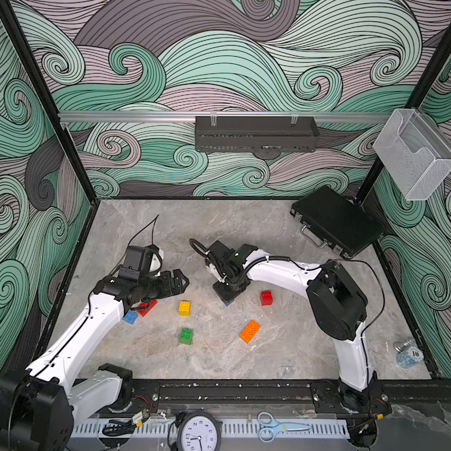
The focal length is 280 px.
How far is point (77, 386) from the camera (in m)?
0.548
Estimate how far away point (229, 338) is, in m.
0.856
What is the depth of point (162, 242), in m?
1.096
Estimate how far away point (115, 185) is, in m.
1.239
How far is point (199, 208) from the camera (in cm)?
121.0
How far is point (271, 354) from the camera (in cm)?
82.9
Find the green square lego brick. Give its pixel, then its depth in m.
(186, 335), 0.822 m
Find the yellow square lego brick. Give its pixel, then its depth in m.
(185, 307), 0.880 m
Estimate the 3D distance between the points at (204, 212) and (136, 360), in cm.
61.3
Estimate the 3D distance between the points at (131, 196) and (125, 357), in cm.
69.6
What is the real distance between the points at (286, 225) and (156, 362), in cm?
69.5
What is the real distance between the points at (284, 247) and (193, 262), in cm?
35.4
